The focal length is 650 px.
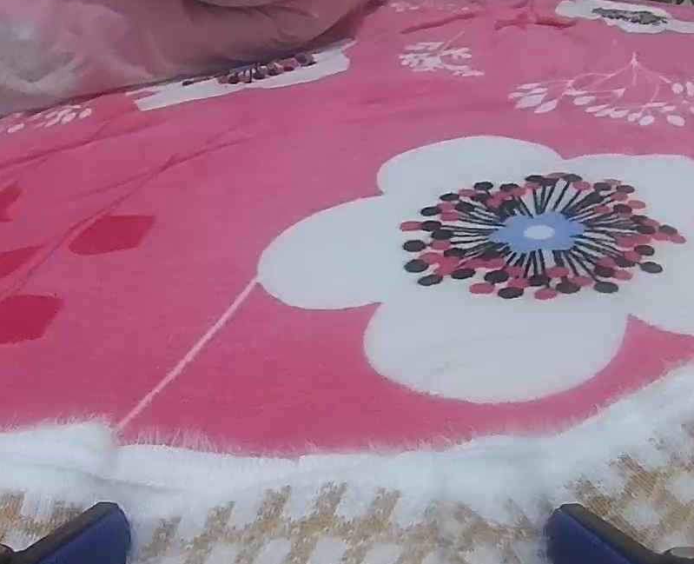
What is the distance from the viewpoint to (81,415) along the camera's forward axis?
228 mm

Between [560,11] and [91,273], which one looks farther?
[560,11]

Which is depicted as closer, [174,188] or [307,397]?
[307,397]

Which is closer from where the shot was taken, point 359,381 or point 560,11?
point 359,381

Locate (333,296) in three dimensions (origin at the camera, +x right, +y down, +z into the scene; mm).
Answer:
(-6, 6, 284)

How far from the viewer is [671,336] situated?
0.237 meters

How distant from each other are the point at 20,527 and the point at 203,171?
31.7 cm

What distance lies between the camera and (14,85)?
2.002 ft

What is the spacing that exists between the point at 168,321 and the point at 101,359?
0.035m

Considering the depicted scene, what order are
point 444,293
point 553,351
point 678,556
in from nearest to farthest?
point 678,556 → point 553,351 → point 444,293

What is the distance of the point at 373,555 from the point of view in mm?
126

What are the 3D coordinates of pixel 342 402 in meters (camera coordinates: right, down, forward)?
(-0.002, 0.042, 0.226)

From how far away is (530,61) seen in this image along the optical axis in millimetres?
586

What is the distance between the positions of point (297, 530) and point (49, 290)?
0.235 m

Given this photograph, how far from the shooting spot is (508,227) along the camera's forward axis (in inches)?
12.77

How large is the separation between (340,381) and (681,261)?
0.176 meters

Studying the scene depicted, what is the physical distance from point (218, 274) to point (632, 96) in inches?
14.95

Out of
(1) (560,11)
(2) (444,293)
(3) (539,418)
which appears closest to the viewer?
(3) (539,418)

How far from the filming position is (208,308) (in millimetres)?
287

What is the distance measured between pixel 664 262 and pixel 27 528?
0.282m

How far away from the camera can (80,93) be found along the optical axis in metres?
0.619

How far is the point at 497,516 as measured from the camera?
131mm

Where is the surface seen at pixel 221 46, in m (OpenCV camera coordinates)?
(-0.127, -0.244, 0.631)
